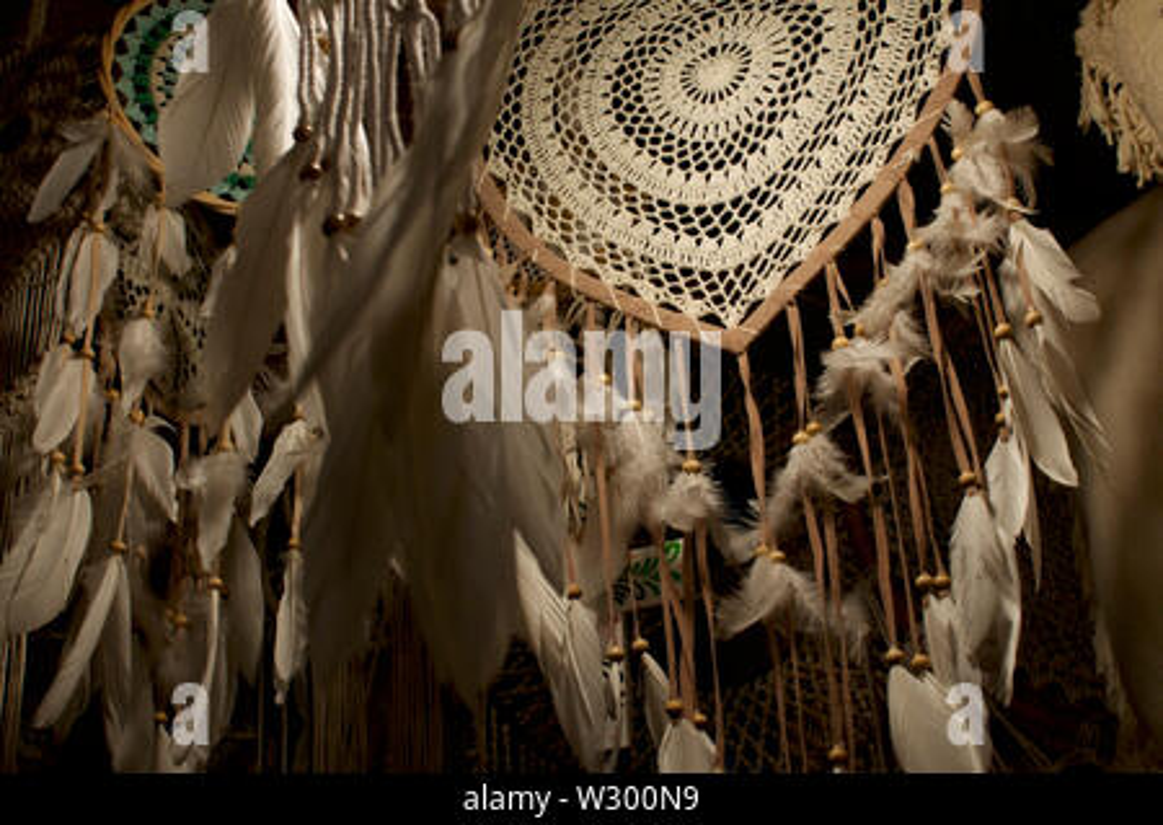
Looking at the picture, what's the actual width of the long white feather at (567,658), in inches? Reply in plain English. Roughly 1.3 inches.
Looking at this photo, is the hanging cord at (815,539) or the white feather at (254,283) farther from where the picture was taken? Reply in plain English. It's the hanging cord.
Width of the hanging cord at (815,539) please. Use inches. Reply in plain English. Best guess: 0.2 inches.
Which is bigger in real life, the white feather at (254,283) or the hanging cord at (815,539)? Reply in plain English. Probably the hanging cord.
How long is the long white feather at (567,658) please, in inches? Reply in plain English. 4.8 inches.
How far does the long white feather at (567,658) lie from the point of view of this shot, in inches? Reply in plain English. It's 38.3 inches away.
